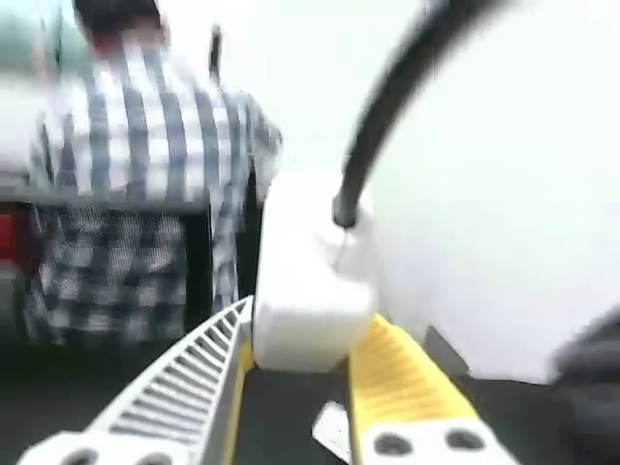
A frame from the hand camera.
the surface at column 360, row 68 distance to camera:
131.3cm
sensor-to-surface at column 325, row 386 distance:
49.9cm
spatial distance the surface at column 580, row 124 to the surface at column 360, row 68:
72.3cm
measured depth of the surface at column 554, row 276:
79.4cm
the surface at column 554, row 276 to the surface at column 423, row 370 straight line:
82.5cm
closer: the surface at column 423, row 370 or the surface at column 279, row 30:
the surface at column 423, row 370
